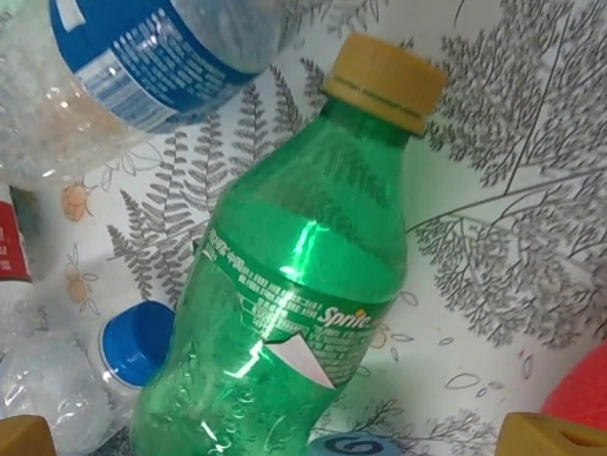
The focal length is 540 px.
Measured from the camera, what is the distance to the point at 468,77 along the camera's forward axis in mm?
171

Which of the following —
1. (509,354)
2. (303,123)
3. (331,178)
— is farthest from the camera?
(303,123)

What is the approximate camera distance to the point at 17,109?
18.7 centimetres

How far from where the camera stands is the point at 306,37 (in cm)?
19.5

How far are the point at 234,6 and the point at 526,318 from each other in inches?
5.07

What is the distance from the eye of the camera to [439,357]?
0.183 meters

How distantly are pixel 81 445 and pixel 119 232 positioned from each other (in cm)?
9.4

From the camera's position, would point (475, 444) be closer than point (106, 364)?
Yes

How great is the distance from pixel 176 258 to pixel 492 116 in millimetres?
137

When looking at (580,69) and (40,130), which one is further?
(40,130)

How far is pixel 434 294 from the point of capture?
0.598 ft

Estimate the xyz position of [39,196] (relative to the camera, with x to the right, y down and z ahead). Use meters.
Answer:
(-0.136, -0.016, 0.271)

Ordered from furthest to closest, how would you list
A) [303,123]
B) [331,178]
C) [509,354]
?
[303,123] → [509,354] → [331,178]

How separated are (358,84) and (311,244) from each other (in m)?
0.043

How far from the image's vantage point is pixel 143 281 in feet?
0.794

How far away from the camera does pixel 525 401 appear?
172mm

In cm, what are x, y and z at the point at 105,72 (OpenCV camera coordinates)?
(-6.1, -4.8, 16.4)

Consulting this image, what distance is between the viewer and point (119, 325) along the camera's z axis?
20.4 centimetres

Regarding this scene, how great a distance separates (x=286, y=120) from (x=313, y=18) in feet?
0.119

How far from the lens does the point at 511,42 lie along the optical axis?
0.542ft

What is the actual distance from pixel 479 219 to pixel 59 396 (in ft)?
0.561

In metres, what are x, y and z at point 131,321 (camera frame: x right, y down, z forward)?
(-0.066, 0.036, 0.203)

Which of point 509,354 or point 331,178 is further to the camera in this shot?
point 509,354
